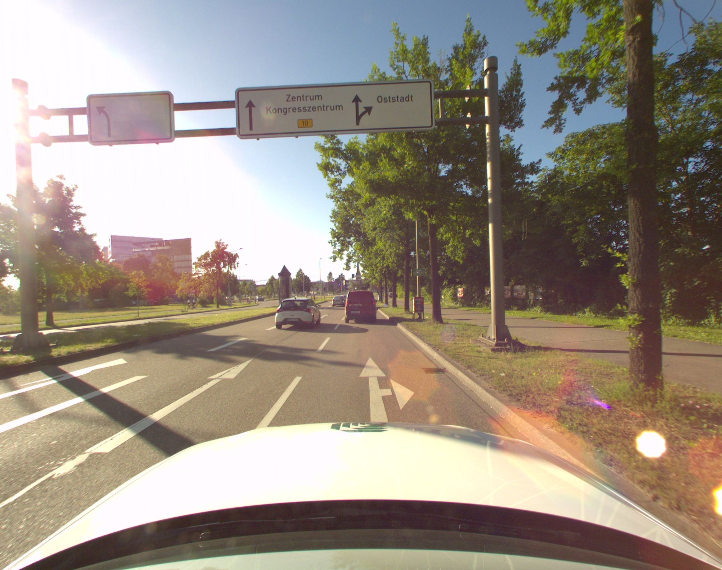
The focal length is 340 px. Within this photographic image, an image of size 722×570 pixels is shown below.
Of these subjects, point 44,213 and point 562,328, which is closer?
point 562,328

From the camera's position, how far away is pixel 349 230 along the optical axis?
106ft

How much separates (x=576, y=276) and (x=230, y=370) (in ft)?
56.4

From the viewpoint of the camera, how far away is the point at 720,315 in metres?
12.1

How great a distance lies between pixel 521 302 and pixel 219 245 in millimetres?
46545

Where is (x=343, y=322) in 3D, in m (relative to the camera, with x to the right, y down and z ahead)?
(-1.00, 2.10, 19.40)

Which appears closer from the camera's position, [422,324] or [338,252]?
[422,324]

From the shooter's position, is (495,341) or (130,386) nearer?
(130,386)

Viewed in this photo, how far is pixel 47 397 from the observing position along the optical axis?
17.2 feet

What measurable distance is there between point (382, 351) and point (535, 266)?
12.6m

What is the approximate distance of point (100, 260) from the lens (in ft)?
86.1

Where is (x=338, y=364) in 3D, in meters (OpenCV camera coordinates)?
(-0.49, 1.73, 7.45)

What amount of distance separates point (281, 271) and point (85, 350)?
34.6 m

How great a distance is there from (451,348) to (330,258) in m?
29.6

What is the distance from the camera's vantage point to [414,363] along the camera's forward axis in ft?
24.3

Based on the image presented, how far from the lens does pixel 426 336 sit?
1052cm

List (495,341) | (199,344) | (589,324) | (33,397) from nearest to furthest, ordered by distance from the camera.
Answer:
(33,397) < (495,341) < (199,344) < (589,324)

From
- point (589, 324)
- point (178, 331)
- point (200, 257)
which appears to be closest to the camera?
point (589, 324)

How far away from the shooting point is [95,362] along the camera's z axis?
318 inches

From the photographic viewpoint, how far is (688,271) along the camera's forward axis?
12.6 meters

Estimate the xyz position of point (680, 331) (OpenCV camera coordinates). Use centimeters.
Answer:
(861, 124, 936)

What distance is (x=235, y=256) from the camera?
55544 mm

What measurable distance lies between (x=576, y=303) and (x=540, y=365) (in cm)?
1488
